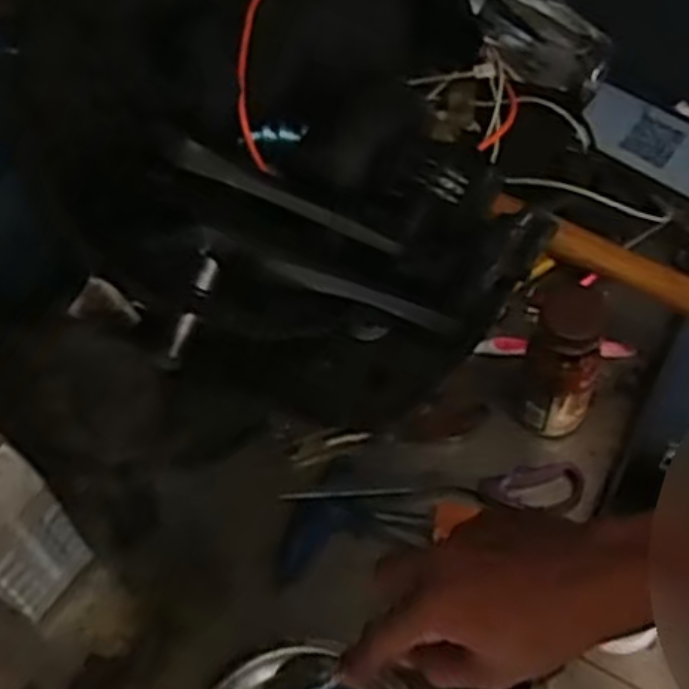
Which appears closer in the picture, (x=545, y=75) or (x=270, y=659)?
(x=270, y=659)

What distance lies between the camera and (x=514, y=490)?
64.0cm

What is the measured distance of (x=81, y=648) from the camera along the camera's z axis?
0.616 m

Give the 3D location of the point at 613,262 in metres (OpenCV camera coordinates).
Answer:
(0.183, -0.056, 0.614)

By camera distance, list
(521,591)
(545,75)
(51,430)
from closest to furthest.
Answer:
(521,591), (51,430), (545,75)

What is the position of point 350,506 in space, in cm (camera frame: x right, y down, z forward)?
(0.5, 10.6, 63.6)

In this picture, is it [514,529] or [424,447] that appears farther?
[424,447]

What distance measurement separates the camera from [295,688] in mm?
585

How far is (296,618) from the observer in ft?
1.970

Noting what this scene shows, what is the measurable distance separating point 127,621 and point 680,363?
0.556 m

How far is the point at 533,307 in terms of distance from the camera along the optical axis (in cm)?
72.3

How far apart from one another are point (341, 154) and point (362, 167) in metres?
0.018

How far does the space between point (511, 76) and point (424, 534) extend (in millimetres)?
391

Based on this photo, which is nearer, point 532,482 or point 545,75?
point 532,482

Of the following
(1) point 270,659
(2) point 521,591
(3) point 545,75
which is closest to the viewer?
(2) point 521,591

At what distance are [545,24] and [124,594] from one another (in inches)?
21.85

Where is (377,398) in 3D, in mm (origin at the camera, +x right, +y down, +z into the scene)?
(23, 35, 641)

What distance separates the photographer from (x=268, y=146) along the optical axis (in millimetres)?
724

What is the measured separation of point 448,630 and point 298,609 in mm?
132

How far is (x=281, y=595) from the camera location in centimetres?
61.1

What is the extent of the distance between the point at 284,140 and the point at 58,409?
0.869ft

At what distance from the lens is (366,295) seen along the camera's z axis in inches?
23.59

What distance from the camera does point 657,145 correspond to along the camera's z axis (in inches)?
29.55
